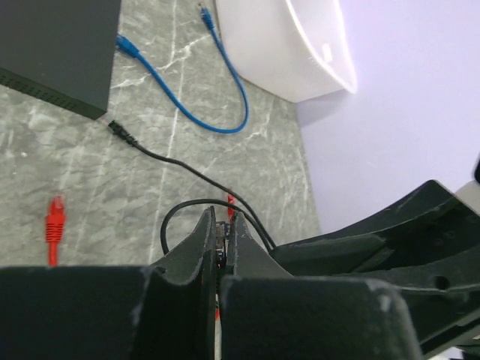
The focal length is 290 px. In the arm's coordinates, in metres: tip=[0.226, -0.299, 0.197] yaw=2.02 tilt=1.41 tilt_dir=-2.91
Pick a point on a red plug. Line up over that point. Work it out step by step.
Red plug: pixel (55, 219)
Spot straight below the gripper: (60, 251)
Gap right in the picture ≈ -0.015 m
Gap up in the picture ≈ 0.023 m
Picture right, in the arm's axes = (cos(yaw), sin(yaw)) = (cos(2.02), sin(2.02)) = (-0.434, 0.901)
Picture up, in the arm's axes = (-sin(yaw), cos(yaw)) = (-0.901, -0.434)
Move = gap right · picture right + gap up · picture up = -0.015 · (-0.434, 0.901) + 0.023 · (-0.901, -0.434) = (-0.014, -0.023) m
Goal = tip + move = (0.226, -0.299) + (-0.014, -0.023) = (0.212, -0.322) m
Length of the move = √((-0.014)² + (-0.023)²) = 0.027 m
Lined up before moving (within 0.02 m)? 0.027 ≥ 0.02, so no
